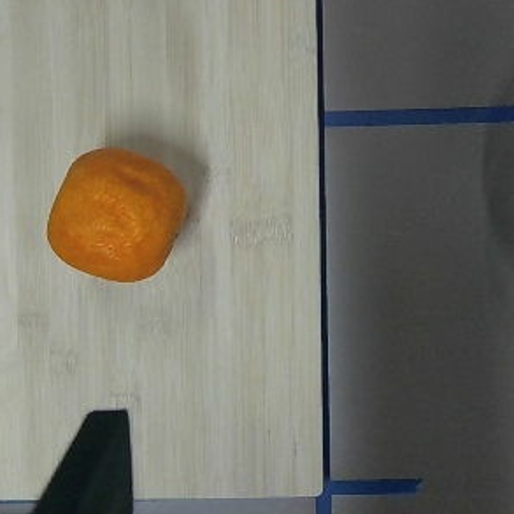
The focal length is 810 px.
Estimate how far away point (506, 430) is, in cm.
52.2
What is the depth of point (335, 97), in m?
0.509
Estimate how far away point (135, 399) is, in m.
0.512
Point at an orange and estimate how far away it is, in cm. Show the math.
Pixel: (114, 213)
Endpoints: (90, 274), (144, 156)
Size in the image = sqrt((144 - 90)^2 + (274 - 156)^2) = 130 px
True size ≈ 7.1 cm
Distance from the camera = focal length * true size / size in the image = 810 * 7.1 / 130 = 44.2 cm
